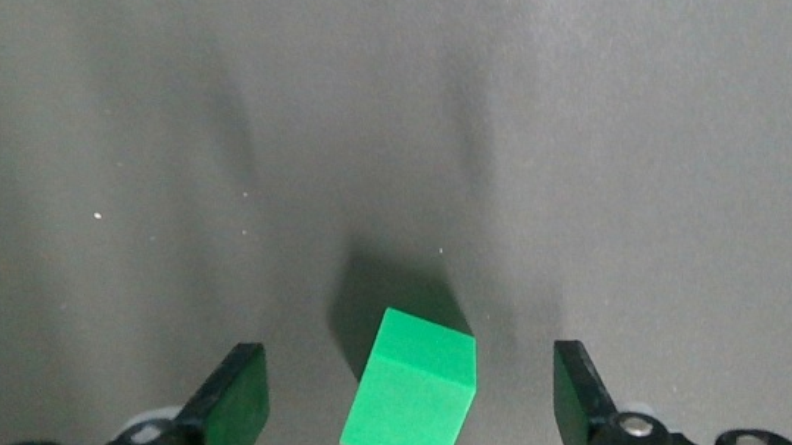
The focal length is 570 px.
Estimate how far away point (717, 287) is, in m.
0.201
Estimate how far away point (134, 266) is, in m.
0.204
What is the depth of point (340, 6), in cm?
18.7
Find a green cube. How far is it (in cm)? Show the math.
Pixel: (415, 398)
Edge pixels: (364, 376), (466, 412)
Span in the image = sqrt((466 - 364)^2 + (412 - 376)^2) = 108 px
Physical span ≈ 3.4 cm
Distance from the camera = focal length * physical span / span in the image = 570 * 3.4 / 108 = 17.9 cm
